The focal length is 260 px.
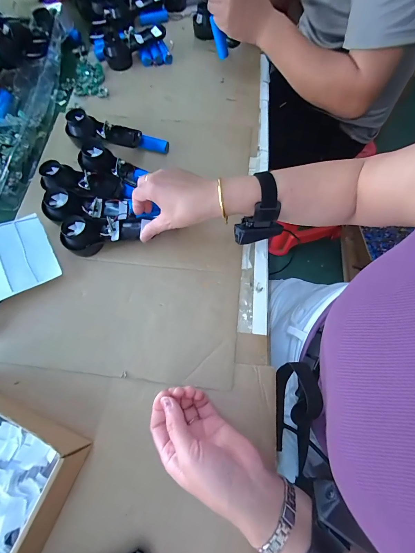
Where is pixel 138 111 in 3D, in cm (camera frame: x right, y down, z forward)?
(-15.0, -36.0, 57.9)

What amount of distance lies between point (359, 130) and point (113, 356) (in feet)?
2.59

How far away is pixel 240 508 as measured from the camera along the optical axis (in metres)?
0.24

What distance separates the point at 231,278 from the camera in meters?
0.42

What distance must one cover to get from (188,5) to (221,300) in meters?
0.85

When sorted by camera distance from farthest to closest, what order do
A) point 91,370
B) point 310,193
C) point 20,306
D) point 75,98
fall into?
point 75,98 → point 20,306 → point 91,370 → point 310,193

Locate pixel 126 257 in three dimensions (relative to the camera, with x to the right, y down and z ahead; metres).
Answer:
(-0.137, -0.032, 0.447)

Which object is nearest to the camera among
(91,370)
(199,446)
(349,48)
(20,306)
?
(199,446)

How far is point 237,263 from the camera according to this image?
42.8 centimetres

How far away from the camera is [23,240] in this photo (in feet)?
1.42

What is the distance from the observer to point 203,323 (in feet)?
1.31

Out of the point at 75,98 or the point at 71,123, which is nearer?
the point at 71,123

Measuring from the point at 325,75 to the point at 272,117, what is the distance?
0.726 feet

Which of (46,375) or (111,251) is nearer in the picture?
(46,375)

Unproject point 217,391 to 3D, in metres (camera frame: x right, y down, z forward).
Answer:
(0.013, 0.156, 0.360)

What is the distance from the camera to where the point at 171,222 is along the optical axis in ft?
1.22

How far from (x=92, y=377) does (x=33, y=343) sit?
108 mm

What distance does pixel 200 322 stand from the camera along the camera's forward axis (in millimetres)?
400

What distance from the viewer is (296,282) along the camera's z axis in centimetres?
58.9

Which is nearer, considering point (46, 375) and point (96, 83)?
point (46, 375)

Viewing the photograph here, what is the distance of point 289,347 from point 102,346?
0.29 metres

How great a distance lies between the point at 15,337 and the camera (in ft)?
1.32

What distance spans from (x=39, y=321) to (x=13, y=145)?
0.37 meters
